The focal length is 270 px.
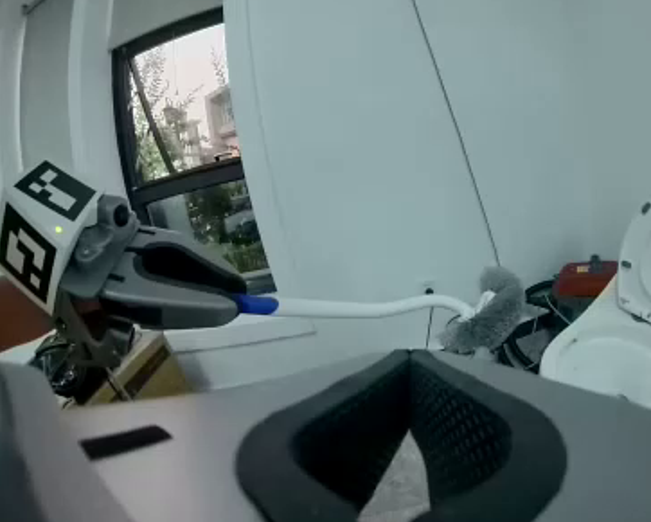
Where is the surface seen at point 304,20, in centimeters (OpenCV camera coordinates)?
(-14.2, -88.3, 82.6)

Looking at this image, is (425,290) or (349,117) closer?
(349,117)

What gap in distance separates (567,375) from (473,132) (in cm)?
93.4

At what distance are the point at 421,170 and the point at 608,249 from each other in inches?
40.36

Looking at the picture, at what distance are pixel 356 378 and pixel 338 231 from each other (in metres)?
0.99

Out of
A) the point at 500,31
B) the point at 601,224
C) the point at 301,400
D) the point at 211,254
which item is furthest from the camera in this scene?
the point at 601,224

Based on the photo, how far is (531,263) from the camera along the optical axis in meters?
1.03

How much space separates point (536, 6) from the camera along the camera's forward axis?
64.3cm

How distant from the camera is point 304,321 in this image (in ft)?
3.90

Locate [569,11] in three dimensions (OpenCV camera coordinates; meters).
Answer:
(1.033, -1.162, 0.591)

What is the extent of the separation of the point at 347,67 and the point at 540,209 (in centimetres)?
103.2

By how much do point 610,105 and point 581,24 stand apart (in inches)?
16.71

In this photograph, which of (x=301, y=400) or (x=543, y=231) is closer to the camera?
(x=301, y=400)

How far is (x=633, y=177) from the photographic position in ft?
1.98

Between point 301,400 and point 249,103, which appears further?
point 249,103

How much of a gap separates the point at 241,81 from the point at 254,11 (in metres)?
0.29

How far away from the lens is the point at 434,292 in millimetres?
1101

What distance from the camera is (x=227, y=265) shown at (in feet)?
0.82

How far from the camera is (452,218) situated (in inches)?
39.37

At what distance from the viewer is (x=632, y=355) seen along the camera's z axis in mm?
461

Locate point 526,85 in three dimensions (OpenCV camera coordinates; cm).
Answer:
(80.2, -74.4, 78.1)

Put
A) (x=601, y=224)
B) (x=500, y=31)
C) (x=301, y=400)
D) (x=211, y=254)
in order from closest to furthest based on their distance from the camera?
(x=301, y=400), (x=211, y=254), (x=500, y=31), (x=601, y=224)

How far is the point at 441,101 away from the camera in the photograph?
0.86m
